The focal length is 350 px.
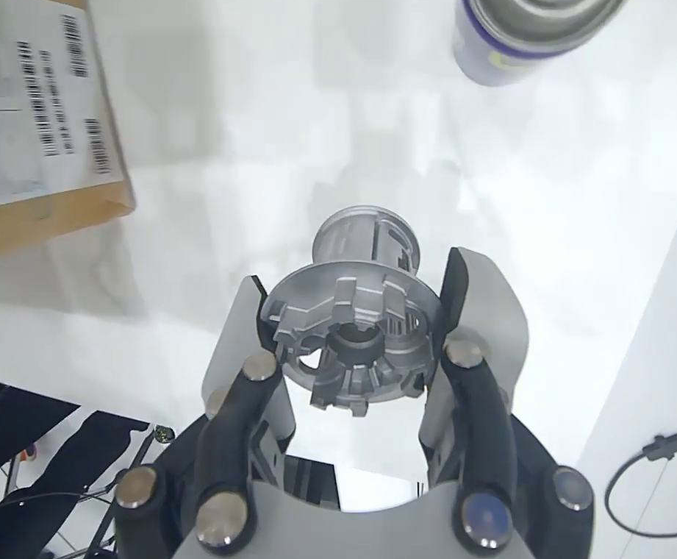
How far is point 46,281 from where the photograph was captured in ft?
1.046

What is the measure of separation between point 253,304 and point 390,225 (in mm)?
53

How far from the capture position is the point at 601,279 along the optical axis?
189 mm

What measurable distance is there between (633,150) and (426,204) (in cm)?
10.9

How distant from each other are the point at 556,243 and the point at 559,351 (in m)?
0.074

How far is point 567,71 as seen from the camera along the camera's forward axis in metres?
0.152

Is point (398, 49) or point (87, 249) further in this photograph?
point (87, 249)

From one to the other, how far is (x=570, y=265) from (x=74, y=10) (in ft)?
1.055

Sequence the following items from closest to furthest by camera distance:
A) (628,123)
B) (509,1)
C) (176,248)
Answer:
(509,1) → (628,123) → (176,248)

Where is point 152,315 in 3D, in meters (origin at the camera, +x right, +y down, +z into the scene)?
(-0.150, 0.031, 0.301)

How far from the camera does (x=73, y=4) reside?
0.637ft

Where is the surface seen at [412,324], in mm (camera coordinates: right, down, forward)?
(20, 13, 98)

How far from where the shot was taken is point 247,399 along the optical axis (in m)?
0.081

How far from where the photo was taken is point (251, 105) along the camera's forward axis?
0.670ft

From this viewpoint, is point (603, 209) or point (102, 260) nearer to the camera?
point (603, 209)

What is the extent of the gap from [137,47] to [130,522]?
243mm

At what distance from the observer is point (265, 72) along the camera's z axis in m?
0.194

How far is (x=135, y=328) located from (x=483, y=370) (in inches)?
12.16

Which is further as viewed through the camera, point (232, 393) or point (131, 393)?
point (131, 393)

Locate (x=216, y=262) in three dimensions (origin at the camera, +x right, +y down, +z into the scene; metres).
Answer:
(-0.087, -0.011, 0.260)

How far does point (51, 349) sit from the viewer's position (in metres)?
0.358

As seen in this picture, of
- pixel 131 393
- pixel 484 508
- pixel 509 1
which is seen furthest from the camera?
pixel 131 393

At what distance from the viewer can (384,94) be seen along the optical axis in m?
0.181
